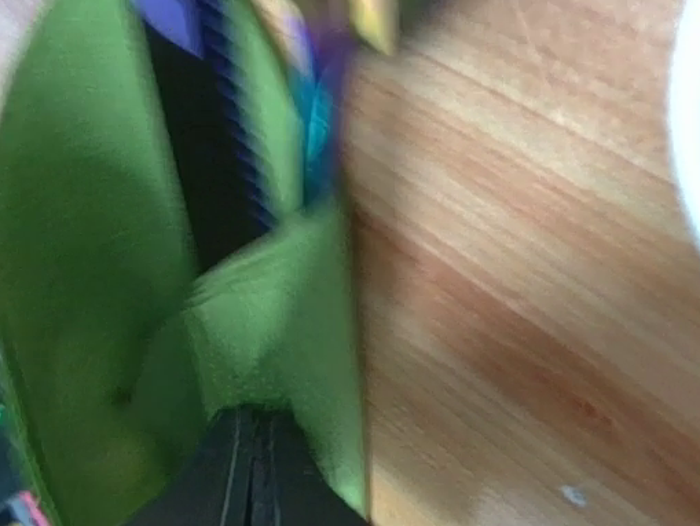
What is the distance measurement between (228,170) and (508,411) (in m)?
0.045

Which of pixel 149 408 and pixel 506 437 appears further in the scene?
pixel 149 408

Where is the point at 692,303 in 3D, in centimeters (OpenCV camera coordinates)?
(2.7, 0.3, 7.5)

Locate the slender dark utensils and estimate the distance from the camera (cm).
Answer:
(204, 145), 11.0 cm

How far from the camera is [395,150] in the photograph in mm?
94

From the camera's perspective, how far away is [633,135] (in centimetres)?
7.1

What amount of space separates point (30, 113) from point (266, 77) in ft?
0.124

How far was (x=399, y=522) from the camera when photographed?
0.148 meters

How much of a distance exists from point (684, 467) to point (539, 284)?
22 mm

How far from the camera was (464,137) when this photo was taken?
85 millimetres

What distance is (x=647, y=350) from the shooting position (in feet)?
0.267

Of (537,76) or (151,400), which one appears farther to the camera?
(151,400)

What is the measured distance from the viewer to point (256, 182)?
111mm

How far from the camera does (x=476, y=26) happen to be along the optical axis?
77 mm

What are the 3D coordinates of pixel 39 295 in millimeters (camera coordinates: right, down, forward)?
(-47, 5, 130)

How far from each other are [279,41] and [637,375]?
0.050 metres

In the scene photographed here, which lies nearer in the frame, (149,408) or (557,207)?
(557,207)

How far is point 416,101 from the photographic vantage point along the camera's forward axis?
0.088 meters
